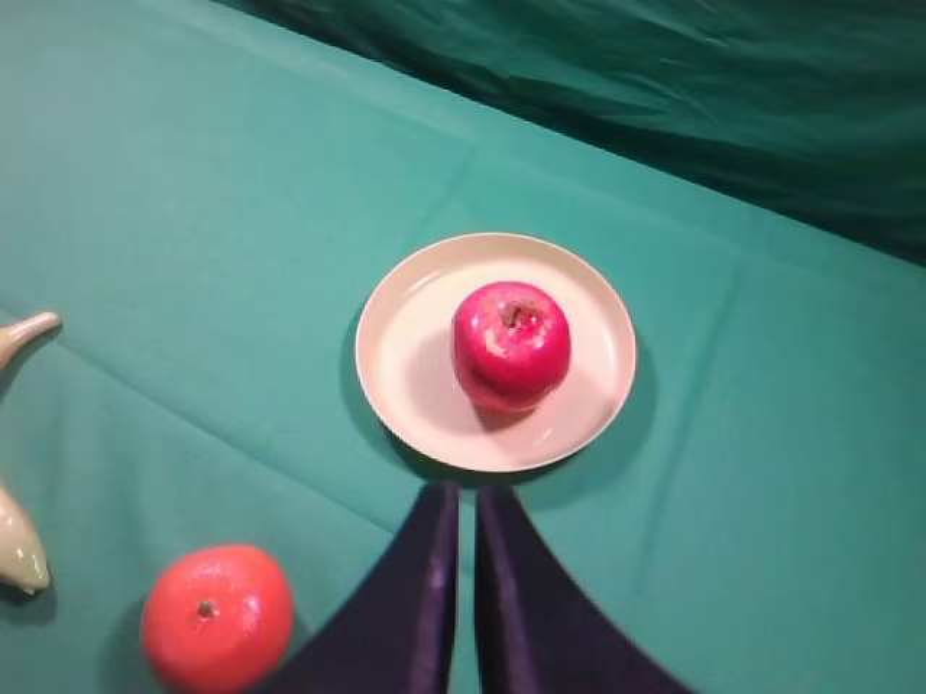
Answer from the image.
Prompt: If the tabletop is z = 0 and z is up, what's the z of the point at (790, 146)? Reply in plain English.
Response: The point at (790, 146) is 3.3 cm above the tabletop.

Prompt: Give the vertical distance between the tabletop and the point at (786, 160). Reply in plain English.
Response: The point at (786, 160) is 1.9 cm above the tabletop.

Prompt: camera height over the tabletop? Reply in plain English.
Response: The camera is 42.4 cm above the tabletop.

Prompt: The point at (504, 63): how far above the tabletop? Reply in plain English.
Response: The point at (504, 63) is 2.2 cm above the tabletop.

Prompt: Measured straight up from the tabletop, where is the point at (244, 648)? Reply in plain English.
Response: Relative to the tabletop, the height of the point at (244, 648) is 4.8 cm.

